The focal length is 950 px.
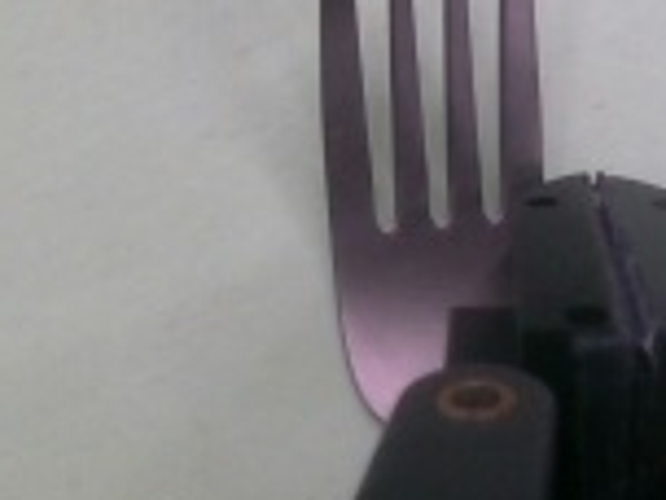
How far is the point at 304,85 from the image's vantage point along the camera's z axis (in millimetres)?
109

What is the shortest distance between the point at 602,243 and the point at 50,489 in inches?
2.41

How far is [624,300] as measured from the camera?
0.084 metres

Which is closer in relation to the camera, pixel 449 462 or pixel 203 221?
pixel 449 462

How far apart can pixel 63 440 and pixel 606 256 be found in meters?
0.058

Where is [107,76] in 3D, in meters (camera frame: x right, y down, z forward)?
(-0.023, -0.018, 0.109)

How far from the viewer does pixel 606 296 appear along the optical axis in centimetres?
8.4

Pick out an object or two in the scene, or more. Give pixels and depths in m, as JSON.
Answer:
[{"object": "fork", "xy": [414, 282], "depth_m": 0.100}]

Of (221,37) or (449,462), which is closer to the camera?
(449,462)

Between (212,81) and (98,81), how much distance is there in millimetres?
11

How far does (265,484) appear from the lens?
10.2 centimetres

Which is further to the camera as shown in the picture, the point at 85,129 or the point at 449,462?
the point at 85,129

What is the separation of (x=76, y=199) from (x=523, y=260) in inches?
1.86

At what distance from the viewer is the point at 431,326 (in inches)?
3.85

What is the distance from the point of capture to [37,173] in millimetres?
107

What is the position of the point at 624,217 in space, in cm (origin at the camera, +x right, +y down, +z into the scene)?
(2.9, -0.4, 9.3)

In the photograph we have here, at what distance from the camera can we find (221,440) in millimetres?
103

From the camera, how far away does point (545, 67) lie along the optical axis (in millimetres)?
109
